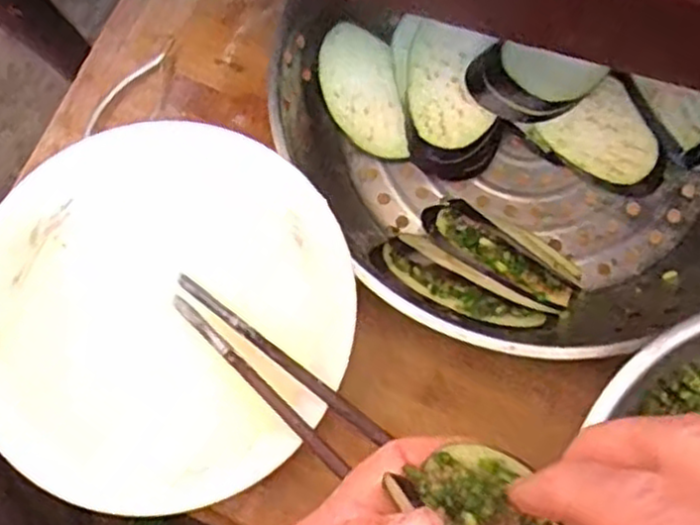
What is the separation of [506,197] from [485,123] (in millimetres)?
48

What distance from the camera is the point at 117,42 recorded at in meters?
0.497

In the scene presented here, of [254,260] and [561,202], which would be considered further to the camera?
[561,202]

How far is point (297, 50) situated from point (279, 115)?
5.0 centimetres

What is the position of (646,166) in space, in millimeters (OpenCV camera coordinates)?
(176, -57, 441)

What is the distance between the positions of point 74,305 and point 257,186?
11.5 centimetres

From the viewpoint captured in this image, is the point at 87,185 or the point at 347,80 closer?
the point at 87,185

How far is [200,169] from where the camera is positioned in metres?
0.392

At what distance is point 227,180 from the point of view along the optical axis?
1.288 feet

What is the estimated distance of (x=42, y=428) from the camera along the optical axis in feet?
1.196

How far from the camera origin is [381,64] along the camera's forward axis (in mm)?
456

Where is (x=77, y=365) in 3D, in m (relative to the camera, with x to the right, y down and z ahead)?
(-0.141, 0.053, 0.385)

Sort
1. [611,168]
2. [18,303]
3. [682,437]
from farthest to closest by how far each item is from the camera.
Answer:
[611,168] > [18,303] > [682,437]

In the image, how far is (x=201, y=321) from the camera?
38.1 cm

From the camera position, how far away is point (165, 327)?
399 mm

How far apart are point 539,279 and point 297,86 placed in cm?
18.0

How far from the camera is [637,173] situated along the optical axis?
1.447 ft

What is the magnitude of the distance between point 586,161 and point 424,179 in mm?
95

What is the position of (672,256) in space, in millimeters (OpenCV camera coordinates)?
(189, -4, 437)

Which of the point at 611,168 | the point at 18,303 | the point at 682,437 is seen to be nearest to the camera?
the point at 682,437

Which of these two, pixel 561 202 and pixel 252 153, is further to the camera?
pixel 561 202

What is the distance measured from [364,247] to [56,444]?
18.8cm

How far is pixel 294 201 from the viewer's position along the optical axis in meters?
0.389
